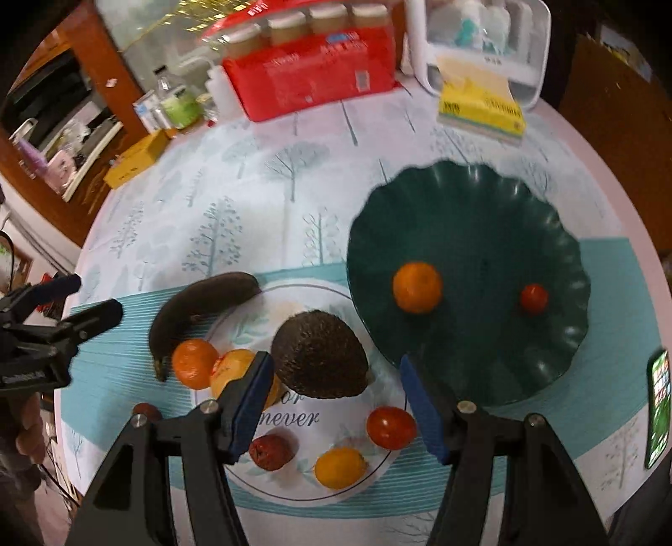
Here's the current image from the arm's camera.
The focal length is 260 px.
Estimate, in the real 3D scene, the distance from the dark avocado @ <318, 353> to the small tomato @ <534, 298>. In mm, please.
175 millimeters
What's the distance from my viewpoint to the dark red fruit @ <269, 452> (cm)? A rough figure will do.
16 centimeters
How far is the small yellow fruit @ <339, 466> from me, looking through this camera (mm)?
143 millimeters
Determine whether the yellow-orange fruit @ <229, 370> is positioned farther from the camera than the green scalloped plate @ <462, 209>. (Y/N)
N
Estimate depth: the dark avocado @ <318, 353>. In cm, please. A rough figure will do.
15 centimeters
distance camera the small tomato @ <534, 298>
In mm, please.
164 millimeters
